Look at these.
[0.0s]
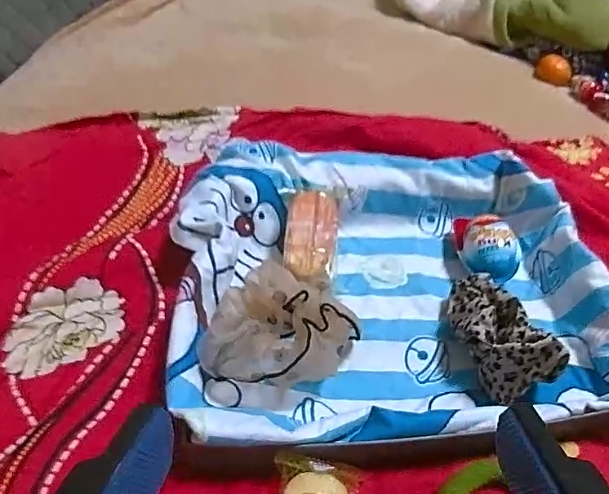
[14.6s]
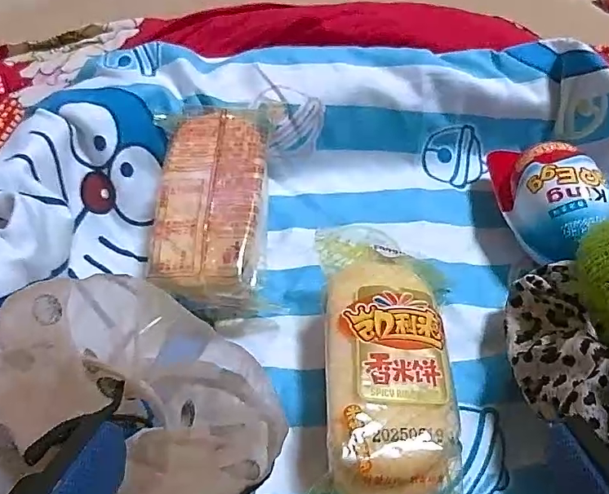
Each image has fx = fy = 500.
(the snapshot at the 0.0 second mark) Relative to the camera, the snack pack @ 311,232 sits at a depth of 15 inches.
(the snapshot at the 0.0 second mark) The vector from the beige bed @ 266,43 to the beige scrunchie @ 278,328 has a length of 24 inches.
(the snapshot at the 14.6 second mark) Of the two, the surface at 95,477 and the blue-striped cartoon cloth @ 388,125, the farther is the blue-striped cartoon cloth @ 388,125.
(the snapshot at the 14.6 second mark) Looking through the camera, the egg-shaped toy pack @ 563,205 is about 7 inches away.
